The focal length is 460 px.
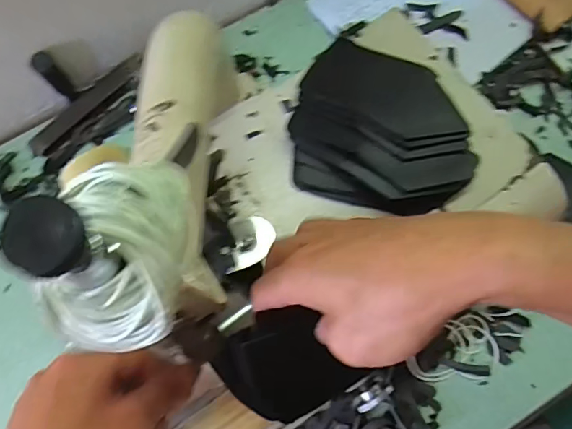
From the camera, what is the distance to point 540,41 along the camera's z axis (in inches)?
22.25

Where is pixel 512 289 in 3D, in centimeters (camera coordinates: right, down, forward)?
(8.6, 2.8, 17.4)

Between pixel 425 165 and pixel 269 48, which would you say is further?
pixel 269 48

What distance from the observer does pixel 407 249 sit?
19.4 centimetres

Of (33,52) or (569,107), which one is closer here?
(33,52)

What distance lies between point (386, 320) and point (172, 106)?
0.15 m

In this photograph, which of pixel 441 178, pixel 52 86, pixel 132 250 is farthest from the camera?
pixel 52 86

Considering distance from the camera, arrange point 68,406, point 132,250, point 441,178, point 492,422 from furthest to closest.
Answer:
point 492,422, point 441,178, point 68,406, point 132,250

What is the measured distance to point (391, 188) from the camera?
1.094ft

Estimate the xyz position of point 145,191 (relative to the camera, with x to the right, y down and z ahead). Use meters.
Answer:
(-0.050, -0.008, 0.165)

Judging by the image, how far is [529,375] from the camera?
0.46m

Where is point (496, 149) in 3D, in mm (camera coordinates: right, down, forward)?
(166, -52, 364)

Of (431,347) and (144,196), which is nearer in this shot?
(144,196)

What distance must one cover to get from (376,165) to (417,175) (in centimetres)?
3.1

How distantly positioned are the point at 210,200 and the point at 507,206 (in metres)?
0.23

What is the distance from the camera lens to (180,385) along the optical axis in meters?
0.29

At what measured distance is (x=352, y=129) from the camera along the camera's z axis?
1.119ft

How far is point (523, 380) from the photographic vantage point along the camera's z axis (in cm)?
45.5

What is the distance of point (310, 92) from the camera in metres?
0.36

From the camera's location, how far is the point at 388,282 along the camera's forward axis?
195 millimetres

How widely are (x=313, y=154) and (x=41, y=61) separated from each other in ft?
1.07

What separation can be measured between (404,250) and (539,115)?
0.45m

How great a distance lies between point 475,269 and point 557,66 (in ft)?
1.61
